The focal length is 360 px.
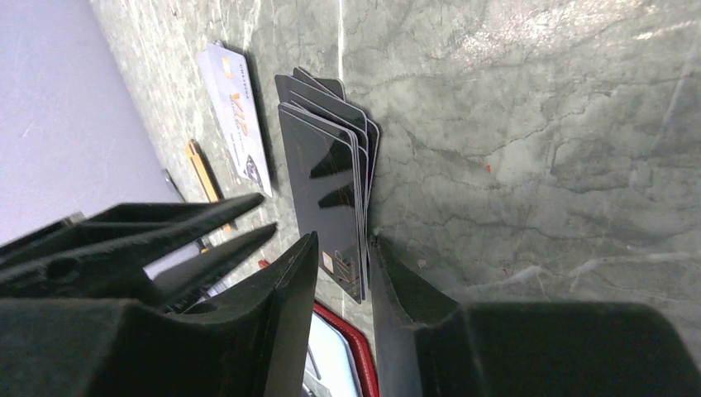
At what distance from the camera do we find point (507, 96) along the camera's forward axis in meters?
0.081

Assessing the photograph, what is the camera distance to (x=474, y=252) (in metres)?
0.109

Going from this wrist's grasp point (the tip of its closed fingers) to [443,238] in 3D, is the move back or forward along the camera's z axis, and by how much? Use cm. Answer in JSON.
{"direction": "back", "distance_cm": 3.2}

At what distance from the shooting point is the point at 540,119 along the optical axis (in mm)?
77

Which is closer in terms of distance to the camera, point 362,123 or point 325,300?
point 362,123

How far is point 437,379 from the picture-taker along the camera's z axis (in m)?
0.043

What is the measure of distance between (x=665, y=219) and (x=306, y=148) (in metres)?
0.130

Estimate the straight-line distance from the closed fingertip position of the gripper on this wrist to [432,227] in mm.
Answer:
44

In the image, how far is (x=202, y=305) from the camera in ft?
0.246

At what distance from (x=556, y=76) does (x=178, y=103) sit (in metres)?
0.369

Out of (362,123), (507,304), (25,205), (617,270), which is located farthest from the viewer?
(25,205)

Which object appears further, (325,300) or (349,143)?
(325,300)

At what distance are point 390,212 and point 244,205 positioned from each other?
0.073 m

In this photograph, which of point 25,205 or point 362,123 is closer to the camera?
point 362,123

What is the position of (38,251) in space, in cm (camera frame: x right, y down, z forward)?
(-12.9, 2.2, 14.3)

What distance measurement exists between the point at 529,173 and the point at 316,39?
8.9 cm

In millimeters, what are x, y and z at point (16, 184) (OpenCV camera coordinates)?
(-589, -21, 615)

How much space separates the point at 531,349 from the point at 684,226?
0.056 m

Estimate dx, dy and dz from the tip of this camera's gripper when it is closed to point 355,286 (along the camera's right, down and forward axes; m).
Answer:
(0.005, 0.025, 0.026)

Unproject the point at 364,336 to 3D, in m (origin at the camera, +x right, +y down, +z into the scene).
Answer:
(0.004, 0.081, 0.207)

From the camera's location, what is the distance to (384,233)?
14.5 cm

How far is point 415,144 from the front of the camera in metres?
0.111

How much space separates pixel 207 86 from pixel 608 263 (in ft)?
0.802

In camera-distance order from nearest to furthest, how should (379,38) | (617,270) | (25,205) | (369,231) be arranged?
(617,270) < (379,38) < (369,231) < (25,205)

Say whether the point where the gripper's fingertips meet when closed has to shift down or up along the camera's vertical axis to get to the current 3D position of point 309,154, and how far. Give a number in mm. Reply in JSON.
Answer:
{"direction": "up", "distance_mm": 38}

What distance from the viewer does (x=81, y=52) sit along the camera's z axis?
0.634 meters

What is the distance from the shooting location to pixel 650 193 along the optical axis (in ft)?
0.217
